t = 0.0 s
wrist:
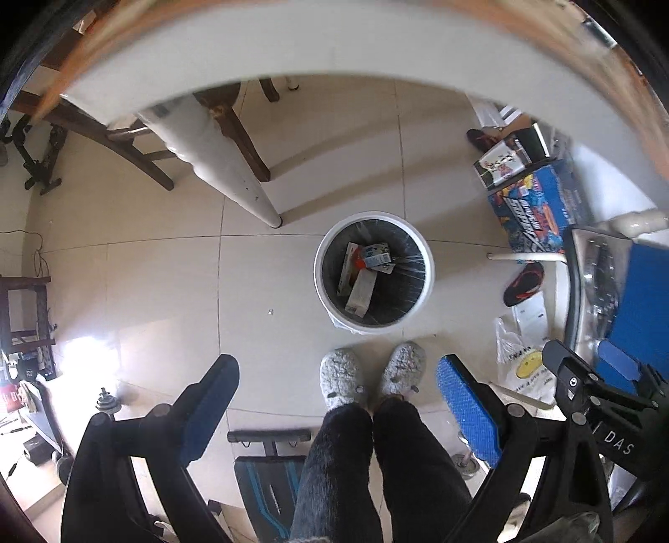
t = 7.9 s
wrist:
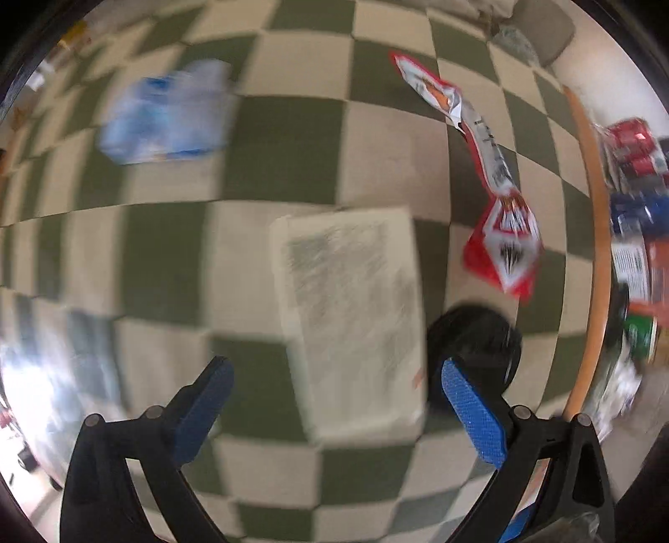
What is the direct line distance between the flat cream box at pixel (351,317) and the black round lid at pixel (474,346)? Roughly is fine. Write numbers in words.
Twelve centimetres
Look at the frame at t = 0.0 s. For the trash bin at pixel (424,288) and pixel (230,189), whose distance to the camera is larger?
The trash bin at pixel (424,288)
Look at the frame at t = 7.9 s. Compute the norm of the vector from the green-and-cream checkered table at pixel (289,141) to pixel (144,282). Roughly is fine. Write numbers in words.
Eighteen centimetres
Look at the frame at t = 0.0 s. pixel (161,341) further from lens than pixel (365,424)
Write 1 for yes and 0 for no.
1
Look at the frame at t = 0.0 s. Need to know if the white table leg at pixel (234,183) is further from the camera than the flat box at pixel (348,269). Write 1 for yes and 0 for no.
0
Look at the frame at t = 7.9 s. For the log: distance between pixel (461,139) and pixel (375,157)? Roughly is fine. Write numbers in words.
Ten centimetres
